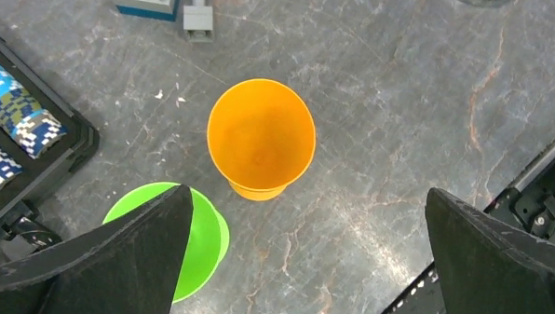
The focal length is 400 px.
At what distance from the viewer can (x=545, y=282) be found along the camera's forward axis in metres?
0.069

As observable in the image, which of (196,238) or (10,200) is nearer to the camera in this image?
(196,238)

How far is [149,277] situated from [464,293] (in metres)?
0.087

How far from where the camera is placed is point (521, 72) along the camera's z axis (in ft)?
1.663

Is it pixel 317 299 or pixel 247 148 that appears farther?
pixel 317 299

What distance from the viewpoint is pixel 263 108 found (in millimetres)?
346

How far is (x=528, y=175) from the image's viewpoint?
482 millimetres

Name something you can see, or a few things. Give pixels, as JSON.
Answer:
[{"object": "orange glass", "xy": [263, 137]}, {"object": "green glass", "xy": [209, 238]}]

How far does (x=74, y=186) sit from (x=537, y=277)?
46.0cm

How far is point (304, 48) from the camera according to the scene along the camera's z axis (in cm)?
49.3

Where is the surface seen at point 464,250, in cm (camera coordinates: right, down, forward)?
(5.2, 2.6, 10.8)

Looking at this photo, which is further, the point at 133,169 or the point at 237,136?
the point at 133,169

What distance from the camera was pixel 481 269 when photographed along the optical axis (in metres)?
0.096

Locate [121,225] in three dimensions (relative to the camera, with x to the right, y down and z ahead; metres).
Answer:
(-0.040, 0.018, 0.110)

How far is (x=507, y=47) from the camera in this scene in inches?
20.18

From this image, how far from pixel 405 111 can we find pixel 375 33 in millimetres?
109

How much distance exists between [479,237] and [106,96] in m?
0.452

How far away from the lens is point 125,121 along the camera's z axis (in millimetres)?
465
